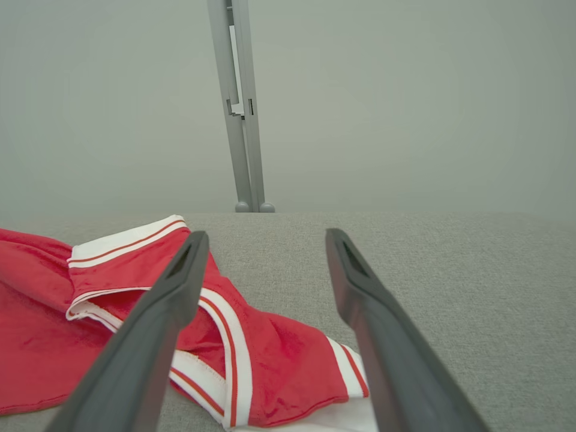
the surface at (355, 116) distance to camera:
656 millimeters
depth of the surface at (320, 107):
652 millimeters
distance from camera to the surface at (12, 97):
694 millimeters
camera proximity the surface at (208, 383) vs the surface at (94, 99):
The surface at (208, 383)
more distant of the surface at (505, 162) / the surface at (5, 380):
The surface at (505, 162)
the surface at (12, 97) → the surface at (505, 162) length:
1216 millimeters
